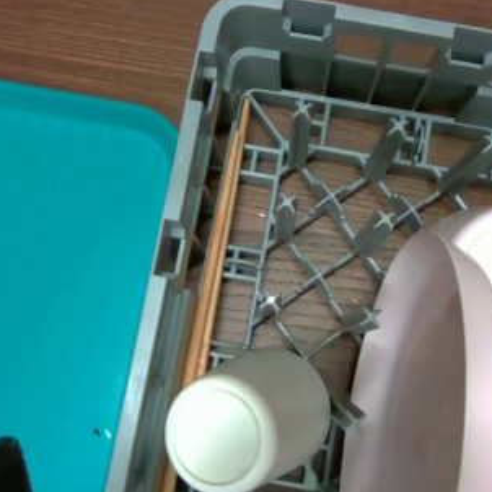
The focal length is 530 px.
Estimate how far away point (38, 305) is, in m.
0.36
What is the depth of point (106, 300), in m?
0.36
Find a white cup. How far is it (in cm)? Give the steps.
Pixel: (246, 417)
Edges: (219, 365), (275, 477)
Apparent size = sqrt((275 - 219)^2 + (477 - 365)^2) = 125 px
Real size: about 5.9 cm
Depth = focal length * real size / apparent size = 530 * 5.9 / 125 = 25.0 cm
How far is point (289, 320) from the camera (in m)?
0.36
